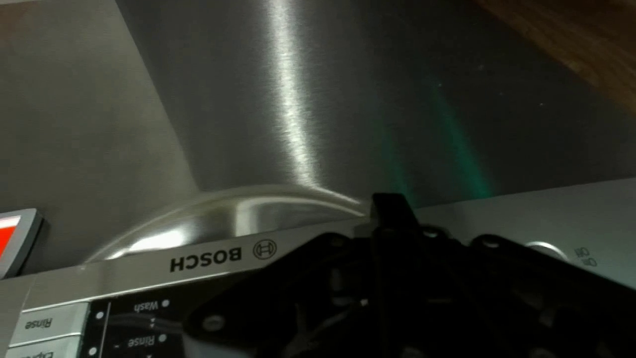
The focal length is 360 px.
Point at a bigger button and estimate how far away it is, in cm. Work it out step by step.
Position in the image: (56, 322)
Edge pixels: (14, 330), (85, 317)
Size in the image = sqrt((85 - 14)^2 + (330 - 317)^2) = 72 px
Actual size: about 3.0 cm
Distance = focal length * actual size / size in the image = 360 * 3.0 / 72 = 15.0 cm
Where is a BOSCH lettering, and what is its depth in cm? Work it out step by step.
Position in the image: (191, 261)
Edge pixels: (170, 265), (241, 253)
Size in the image = sqrt((241 - 170)^2 + (265 - 253)^2) = 72 px
Actual size: about 3.4 cm
Distance = focal length * actual size / size in the image = 360 * 3.4 / 72 = 17.0 cm
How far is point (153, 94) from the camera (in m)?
0.327
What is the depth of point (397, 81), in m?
0.317
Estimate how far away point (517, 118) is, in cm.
26.9
